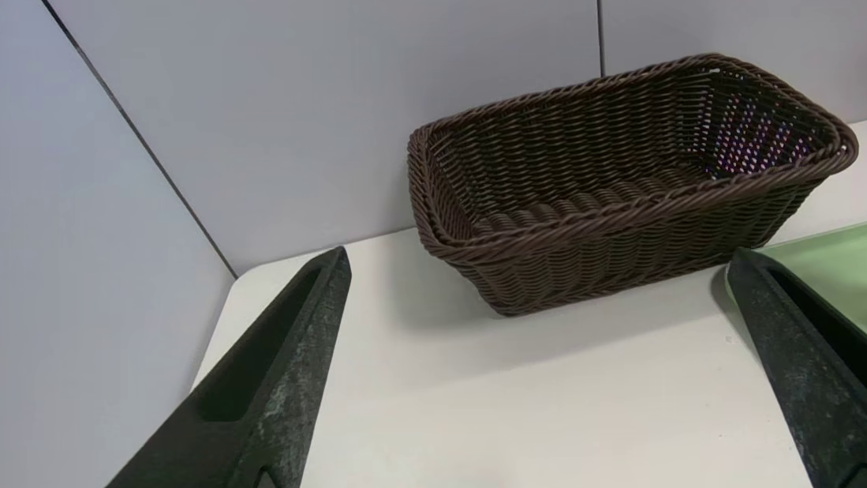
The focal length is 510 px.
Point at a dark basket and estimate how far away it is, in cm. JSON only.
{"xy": [598, 183], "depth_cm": 49.6}
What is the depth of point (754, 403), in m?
0.308
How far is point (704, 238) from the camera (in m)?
0.362
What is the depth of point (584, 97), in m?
0.451
